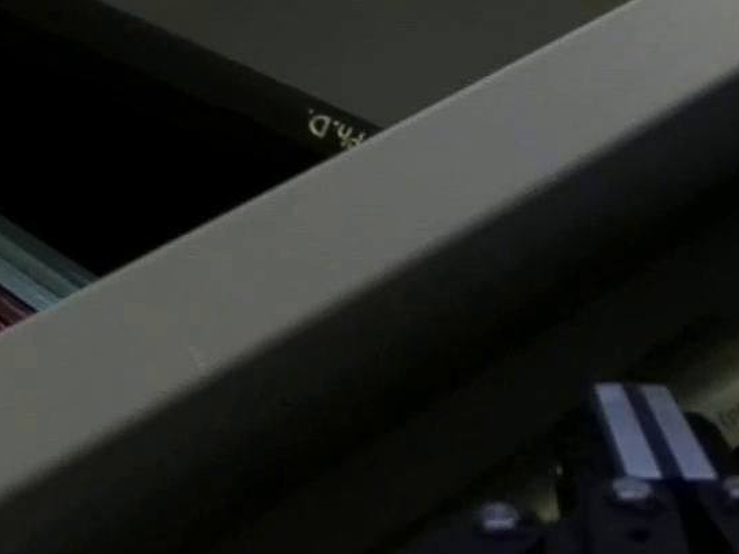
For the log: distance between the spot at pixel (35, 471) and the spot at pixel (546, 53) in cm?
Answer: about 11.7 cm
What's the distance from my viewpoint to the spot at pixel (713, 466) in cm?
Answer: about 13.2 cm
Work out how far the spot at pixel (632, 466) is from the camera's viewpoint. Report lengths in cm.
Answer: about 13.0 cm
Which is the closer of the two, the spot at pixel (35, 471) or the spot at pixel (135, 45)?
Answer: the spot at pixel (35, 471)
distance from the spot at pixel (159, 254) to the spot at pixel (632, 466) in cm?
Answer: about 8.5 cm
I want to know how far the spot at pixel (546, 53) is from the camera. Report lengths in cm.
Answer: about 18.0 cm
